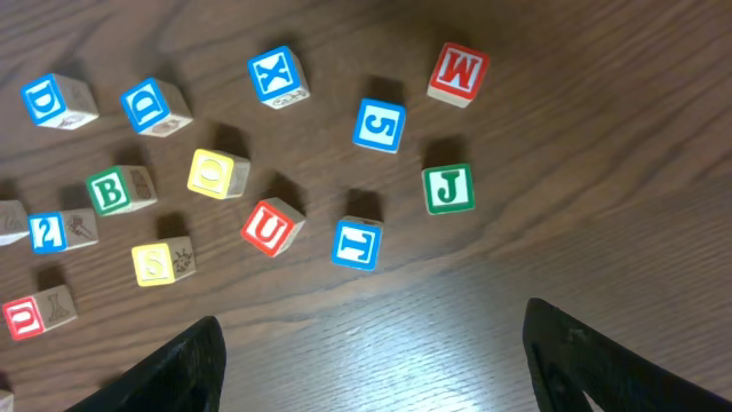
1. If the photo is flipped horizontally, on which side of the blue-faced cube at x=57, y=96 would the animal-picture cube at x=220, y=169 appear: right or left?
Left
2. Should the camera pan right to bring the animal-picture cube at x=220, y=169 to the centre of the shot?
No
